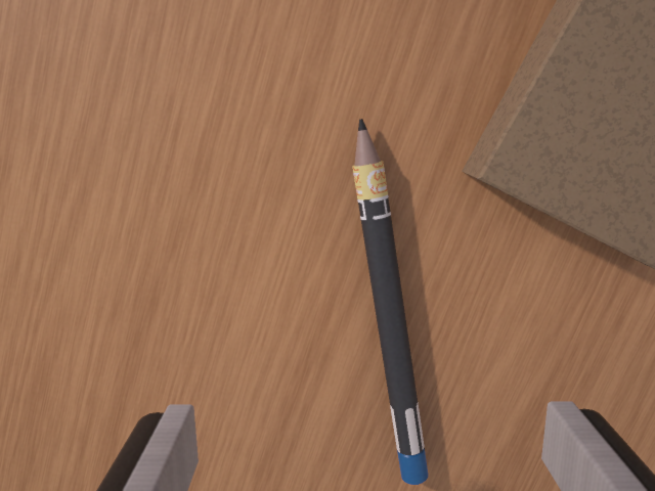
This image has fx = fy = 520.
The spot at (251, 285) has a depth from the camera of 19.1 centimeters.
The distance from the pen at pixel (389, 307) to the spot at (0, 216) is 14.3 centimeters.
In this image, the depth of the pen at pixel (389, 307) is roughly 18.0 centimeters.
